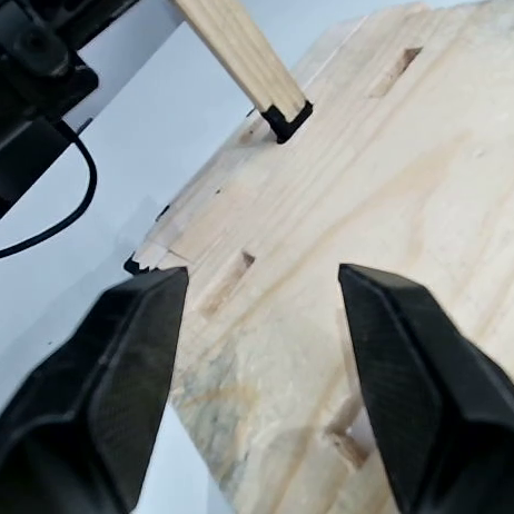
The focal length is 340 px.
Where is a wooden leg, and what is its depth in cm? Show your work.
Position in the image: (224, 29)
Edges: (220, 61), (260, 31)
Apparent size = √((260 - 220)² + (61 - 31)²) = 50 px
True size ≈ 2.7 cm
Depth = focal length × true size / apparent size = 340 × 2.7 / 50 = 18.4 cm
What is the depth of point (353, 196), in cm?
14.2
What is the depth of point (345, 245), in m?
0.130
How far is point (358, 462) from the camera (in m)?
0.089
